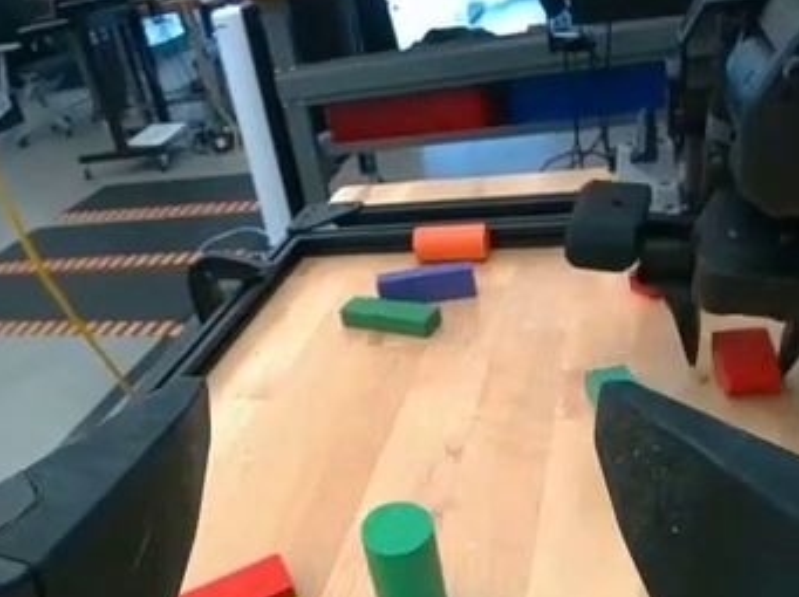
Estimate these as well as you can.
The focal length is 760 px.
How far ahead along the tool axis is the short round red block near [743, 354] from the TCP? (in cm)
approximately 29.3 cm
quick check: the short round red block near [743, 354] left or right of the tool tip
right
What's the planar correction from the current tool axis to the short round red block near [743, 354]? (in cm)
21.9 cm right; 12.3 cm down
